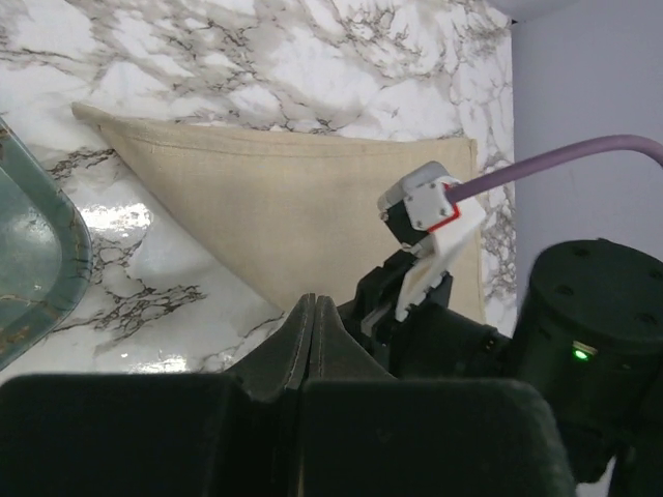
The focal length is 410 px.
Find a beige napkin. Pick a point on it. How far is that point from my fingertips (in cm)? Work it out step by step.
Where the fingertips would meet: at (316, 304), depth ≈ 14.9 cm
Beige napkin: at (282, 204), depth ≈ 32.2 cm
Ahead = object depth - fingertip depth = 32.2 - 14.9 = 17.3 cm
Right of the fingertips ≈ -3.5 cm
Down from the fingertips ≈ -5.7 cm
Straight-line distance = √(ahead² + right² + down²) = √(17.3² + (-3.5)² + (-5.7)²) = 18.5 cm
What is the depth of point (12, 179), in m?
0.199
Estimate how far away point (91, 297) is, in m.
0.230
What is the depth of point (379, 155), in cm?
40.5
